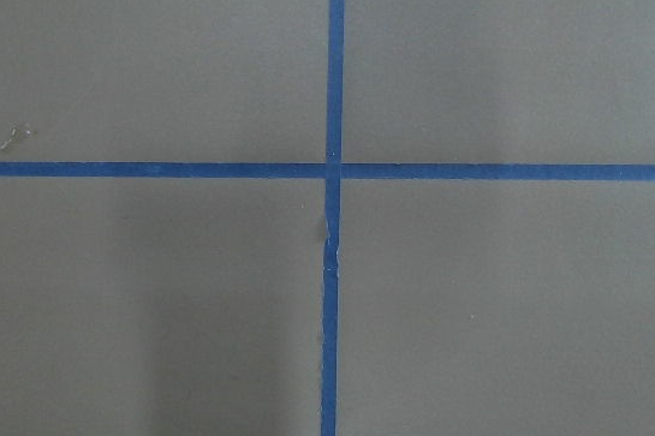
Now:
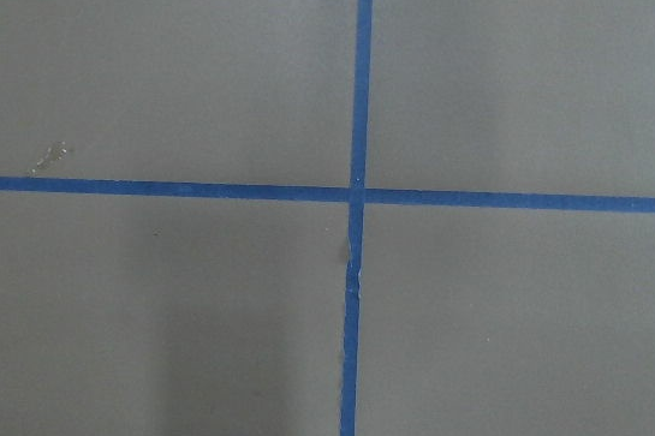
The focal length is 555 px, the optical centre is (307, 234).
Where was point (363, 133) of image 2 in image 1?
[338, 106]
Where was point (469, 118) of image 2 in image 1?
[448, 87]
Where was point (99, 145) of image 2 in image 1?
[64, 126]
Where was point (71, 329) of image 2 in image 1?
[42, 317]
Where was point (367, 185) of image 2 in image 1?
[343, 160]
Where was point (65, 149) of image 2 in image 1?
[29, 131]
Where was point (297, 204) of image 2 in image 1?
[271, 182]
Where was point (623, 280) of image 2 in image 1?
[611, 251]
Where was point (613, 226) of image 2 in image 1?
[600, 195]
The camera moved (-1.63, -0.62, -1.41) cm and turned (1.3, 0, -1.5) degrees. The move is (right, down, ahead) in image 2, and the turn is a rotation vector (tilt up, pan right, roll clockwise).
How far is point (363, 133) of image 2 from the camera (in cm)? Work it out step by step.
In image 1: (338, 106)
Lens distortion: small
Corrected for the turn = (338, 106) rotated by (-1.3, 0, 1.5) degrees = (341, 120)
Disparity in x = 341 − 363 = -22 px
Pixels from centre = 341 − 307 = 34 px
Depth = (focal length × move right − pixels from centre × move ahead) ÷ disparity = (555 × (-1.63) − 34 × (-1.41)) ÷ (-22) = (-904.65 − (-47.94)) ÷ (-22) = -856.71 ÷ (-22) = 38.9 cm
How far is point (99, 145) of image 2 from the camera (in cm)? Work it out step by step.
In image 1: (64, 126)
Lens distortion: small
Corrected for the turn = (64, 126) rotated by (-1.3, 0, 1.5) degrees = (68, 133)
Disparity in x = 68 − 99 = -31 px
Pixels from centre = 68 − 307 = -239 px
Depth = (focal length × move right − pixels from centre × move ahead) ÷ disparity = (555 × (-1.63) − (-239) × (-1.41)) ÷ (-31) = (-904.65 − 336.99) ÷ (-31) = -1241.64 ÷ (-31) = 40.1 cm
